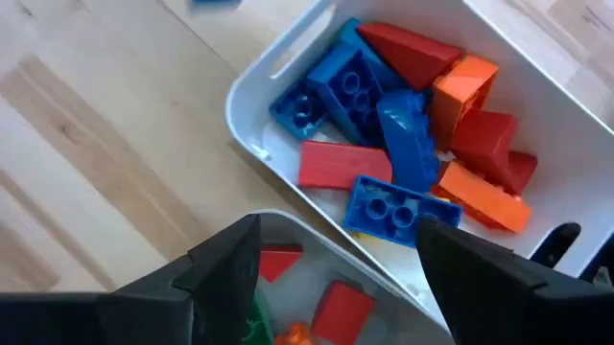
The orange block at <497, 210> or the blue block at <385, 210>: which is closer to the fingertips of the gripper?

the blue block

Judging by the photo, is the white tray at <563, 134> more to the left or more to the right than the blue block at <385, 210>?

right

Given the blue block at <385, 210>, is the white tray at <563, 134> down or up from it in the picture?

up

